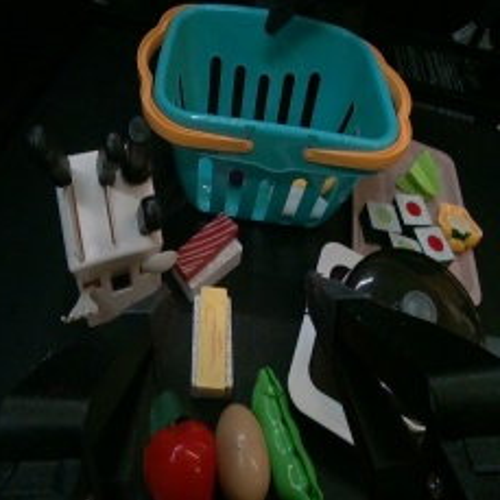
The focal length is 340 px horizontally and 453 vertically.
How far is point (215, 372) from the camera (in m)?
0.307
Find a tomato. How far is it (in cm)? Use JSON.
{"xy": [182, 466], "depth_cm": 23.8}
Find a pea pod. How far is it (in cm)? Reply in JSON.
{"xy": [284, 439], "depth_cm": 27.0}
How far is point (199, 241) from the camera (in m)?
0.382
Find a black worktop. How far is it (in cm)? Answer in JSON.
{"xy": [29, 287], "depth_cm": 35.9}
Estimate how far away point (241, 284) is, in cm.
38.6
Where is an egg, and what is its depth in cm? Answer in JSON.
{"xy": [245, 457], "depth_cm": 25.2}
